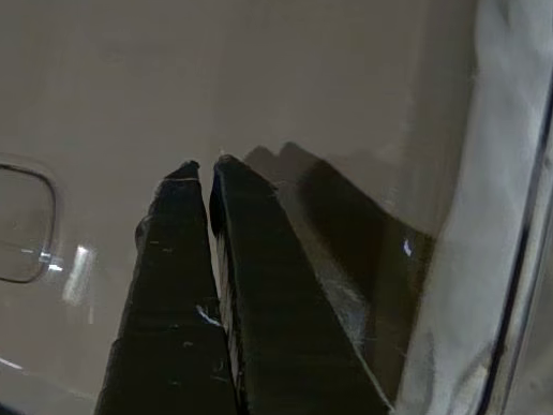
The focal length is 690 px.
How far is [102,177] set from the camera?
193mm

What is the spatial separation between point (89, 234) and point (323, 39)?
0.273ft

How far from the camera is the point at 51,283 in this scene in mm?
197

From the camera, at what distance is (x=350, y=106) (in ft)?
0.529

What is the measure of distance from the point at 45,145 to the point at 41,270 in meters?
0.039

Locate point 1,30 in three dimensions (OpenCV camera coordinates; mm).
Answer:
(-94, -60, 225)

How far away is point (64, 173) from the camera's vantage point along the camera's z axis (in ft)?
0.661

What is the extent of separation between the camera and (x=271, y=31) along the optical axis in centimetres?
17.5

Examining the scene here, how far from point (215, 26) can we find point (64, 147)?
0.060m

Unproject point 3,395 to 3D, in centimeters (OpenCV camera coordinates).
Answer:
(-8.2, 5.7, 19.7)

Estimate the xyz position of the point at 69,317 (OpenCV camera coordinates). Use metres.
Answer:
(-0.060, 0.032, 0.191)

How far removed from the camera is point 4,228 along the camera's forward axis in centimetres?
21.0

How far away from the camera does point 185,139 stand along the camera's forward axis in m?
0.182

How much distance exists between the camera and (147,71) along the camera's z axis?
0.192m

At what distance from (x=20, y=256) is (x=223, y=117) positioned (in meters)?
0.080

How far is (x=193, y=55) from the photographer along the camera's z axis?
0.608 ft
